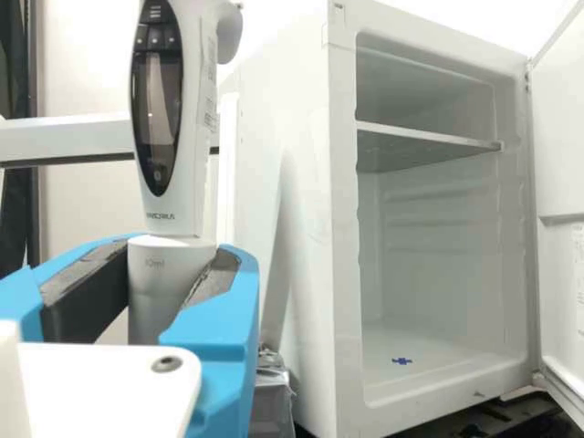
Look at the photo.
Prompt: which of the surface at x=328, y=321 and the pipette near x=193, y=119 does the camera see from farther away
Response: surface at x=328, y=321

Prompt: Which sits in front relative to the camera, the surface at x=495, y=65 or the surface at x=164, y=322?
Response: surface at x=164, y=322

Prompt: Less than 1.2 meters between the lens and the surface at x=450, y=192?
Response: Yep

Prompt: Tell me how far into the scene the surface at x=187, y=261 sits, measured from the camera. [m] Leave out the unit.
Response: 0.119

